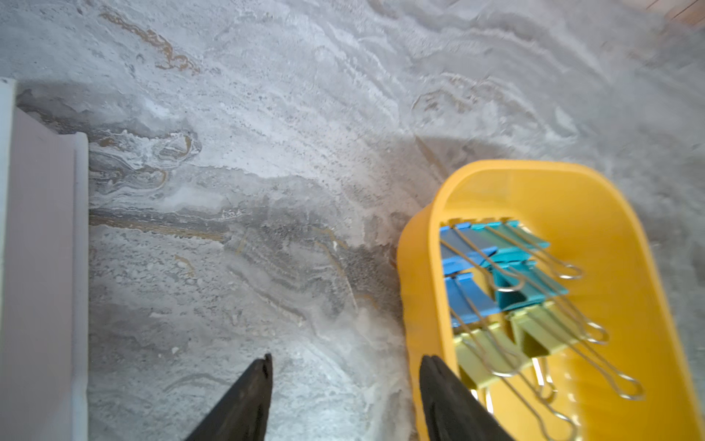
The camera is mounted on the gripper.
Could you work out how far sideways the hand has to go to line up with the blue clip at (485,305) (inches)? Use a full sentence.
The side offset from the fingertips to the blue clip at (485,305) works out to 3.5 in to the right.
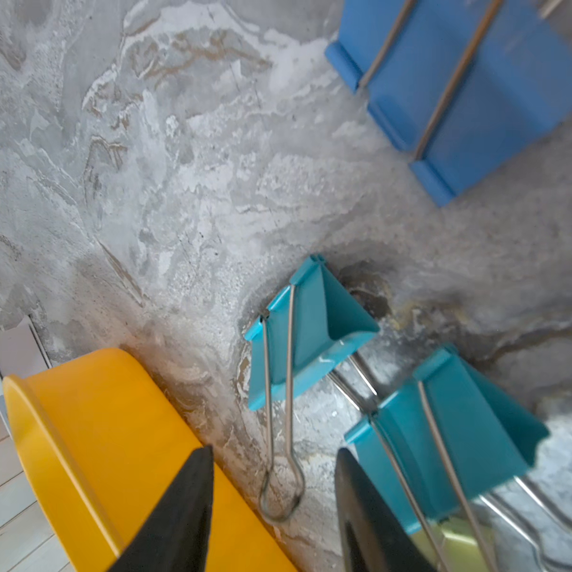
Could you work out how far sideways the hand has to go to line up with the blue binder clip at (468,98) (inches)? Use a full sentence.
The side offset from the fingertips to the blue binder clip at (468,98) works out to 1.5 in to the right.
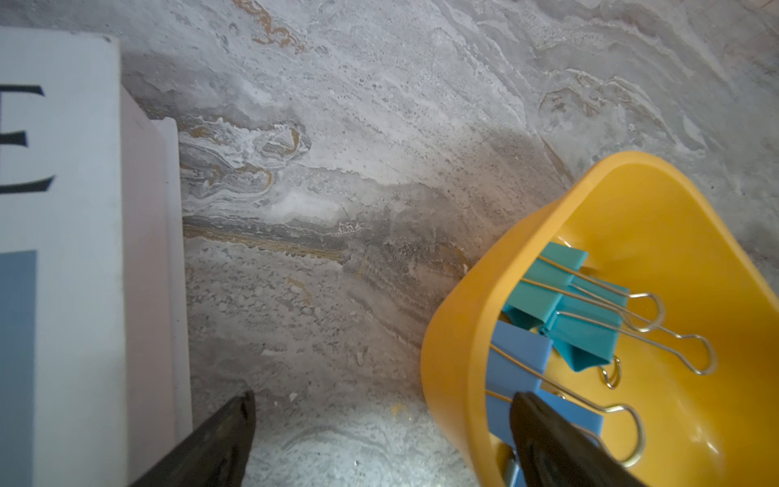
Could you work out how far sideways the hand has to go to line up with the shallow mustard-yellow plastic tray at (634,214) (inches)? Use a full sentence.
The side offset from the fingertips to the shallow mustard-yellow plastic tray at (634,214) works out to 4.9 in to the right.
